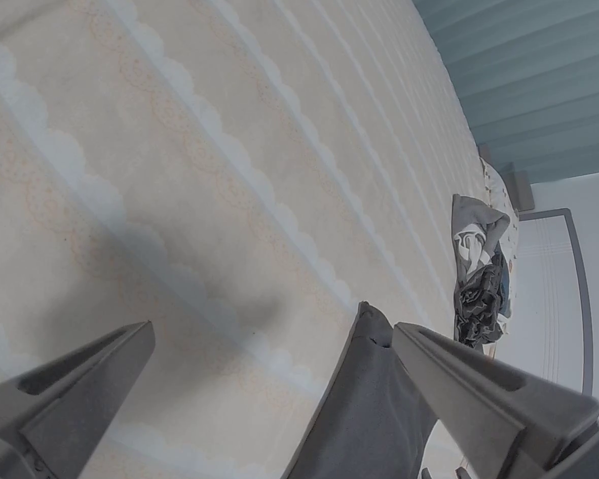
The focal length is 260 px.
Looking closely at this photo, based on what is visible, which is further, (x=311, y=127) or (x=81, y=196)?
(x=311, y=127)

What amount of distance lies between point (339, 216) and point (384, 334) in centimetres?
11.1

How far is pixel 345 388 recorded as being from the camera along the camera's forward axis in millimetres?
199

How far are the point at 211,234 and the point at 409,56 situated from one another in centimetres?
59.7

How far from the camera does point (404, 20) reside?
1.764 feet

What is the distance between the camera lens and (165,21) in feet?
0.367

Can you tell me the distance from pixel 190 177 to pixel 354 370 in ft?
0.624

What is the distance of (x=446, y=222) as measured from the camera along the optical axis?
0.490 m

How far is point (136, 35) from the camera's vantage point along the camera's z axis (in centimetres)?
10.1

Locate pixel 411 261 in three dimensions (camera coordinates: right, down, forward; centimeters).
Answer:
(14.5, 3.1, 33.5)

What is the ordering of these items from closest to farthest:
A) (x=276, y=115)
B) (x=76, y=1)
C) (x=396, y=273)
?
(x=76, y=1), (x=276, y=115), (x=396, y=273)

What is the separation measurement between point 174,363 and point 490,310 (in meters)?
0.595

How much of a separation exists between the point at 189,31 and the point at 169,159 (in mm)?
90

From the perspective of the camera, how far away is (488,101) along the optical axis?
1178 millimetres

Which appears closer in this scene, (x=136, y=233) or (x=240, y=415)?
(x=136, y=233)

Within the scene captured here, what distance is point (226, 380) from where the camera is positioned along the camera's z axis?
13.9 cm

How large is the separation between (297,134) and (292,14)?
5.29 inches

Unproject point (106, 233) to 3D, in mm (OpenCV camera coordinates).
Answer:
(-85, 0, 98)

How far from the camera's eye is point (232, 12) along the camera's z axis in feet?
0.482

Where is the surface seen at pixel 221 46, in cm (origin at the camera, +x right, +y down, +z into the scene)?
(-5.1, -12.9, 14.1)

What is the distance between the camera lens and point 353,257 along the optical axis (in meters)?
0.236

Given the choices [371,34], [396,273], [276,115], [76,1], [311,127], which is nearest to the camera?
[76,1]
